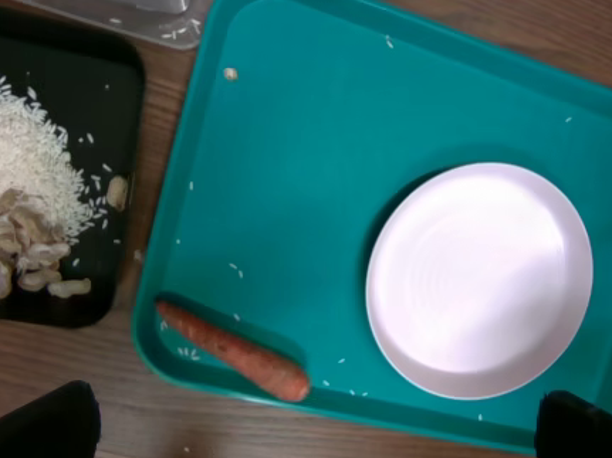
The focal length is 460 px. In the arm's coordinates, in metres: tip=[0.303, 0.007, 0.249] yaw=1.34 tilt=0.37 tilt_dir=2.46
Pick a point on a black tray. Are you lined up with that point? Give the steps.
Black tray: pixel (134, 74)
Going straight down, the gripper lands at: (261, 248)
Gap right in the image ~ -0.085 m
Gap up in the image ~ 0.121 m
Image right, in the arm's axes = (cos(yaw), sin(yaw)) = (cos(1.34), sin(1.34)) = (0.229, 0.973)
Image up, in the arm's axes = (-sin(yaw), cos(yaw)) = (-0.973, 0.229)
Move = gap right * image right + gap up * image up = -0.085 * (0.229, 0.973) + 0.121 * (-0.973, 0.229) = (-0.137, -0.055) m
New position = tip + move = (0.303, 0.007) + (-0.137, -0.055) = (0.166, -0.048) m
Distance to move = sqrt((-0.137)**2 + (-0.055)**2) = 0.148 m
Lined up (within 0.02 m)? 0.148 >= 0.02, so no
